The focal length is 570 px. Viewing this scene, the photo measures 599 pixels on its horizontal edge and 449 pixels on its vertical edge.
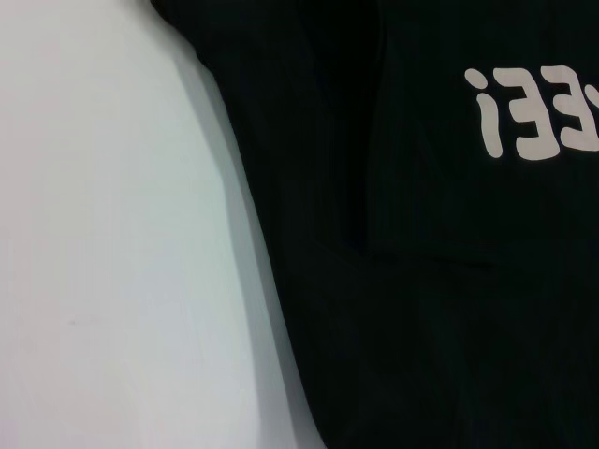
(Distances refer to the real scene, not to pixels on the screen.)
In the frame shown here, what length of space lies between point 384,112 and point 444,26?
86mm

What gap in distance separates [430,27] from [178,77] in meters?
0.142

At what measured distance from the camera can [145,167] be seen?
206 mm

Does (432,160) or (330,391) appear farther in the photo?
(432,160)

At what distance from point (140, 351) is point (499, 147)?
0.200 m

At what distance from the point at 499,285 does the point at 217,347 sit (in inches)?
5.19

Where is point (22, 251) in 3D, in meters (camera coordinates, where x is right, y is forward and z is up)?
(-0.084, 0.180, -0.007)

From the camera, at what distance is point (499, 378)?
0.776 feet

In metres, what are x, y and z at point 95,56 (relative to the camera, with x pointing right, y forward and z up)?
(-0.072, 0.211, 0.063)

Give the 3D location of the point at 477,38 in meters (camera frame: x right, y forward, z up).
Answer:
(0.098, 0.307, 0.101)

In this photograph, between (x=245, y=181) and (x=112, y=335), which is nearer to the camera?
(x=112, y=335)

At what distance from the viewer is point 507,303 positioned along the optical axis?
0.831ft

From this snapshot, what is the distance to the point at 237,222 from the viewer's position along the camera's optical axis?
215mm

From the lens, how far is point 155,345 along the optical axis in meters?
0.188

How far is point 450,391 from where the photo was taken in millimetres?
220

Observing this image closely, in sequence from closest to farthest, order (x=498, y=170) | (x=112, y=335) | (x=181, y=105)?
(x=112, y=335) < (x=181, y=105) < (x=498, y=170)

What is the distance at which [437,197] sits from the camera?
0.249 metres

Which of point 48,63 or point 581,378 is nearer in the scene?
point 48,63

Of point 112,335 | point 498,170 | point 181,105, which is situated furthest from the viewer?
point 498,170

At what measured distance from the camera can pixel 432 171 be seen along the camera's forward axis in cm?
25.2

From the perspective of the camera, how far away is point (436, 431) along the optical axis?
0.696 feet

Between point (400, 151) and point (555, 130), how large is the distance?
0.390 ft

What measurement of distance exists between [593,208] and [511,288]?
0.083 m
